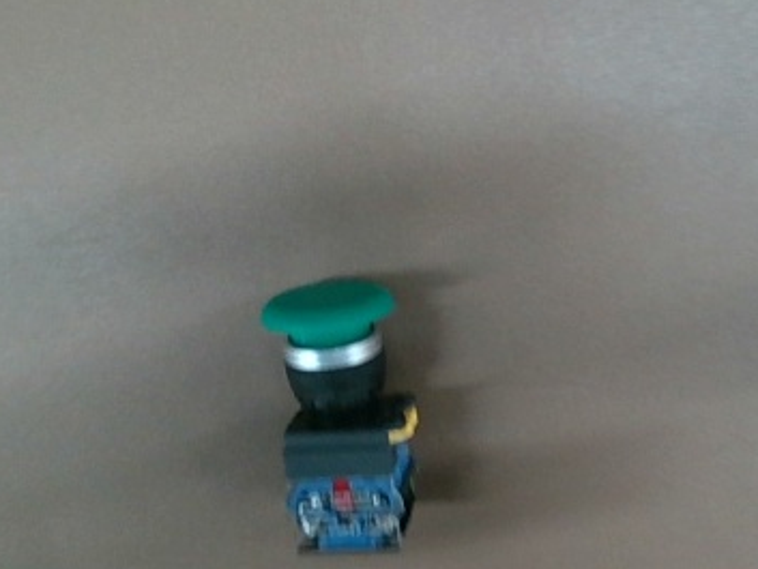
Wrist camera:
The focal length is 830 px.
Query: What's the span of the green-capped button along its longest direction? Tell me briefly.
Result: 40 millimetres end to end.
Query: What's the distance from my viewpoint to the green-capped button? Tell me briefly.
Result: 251 millimetres.
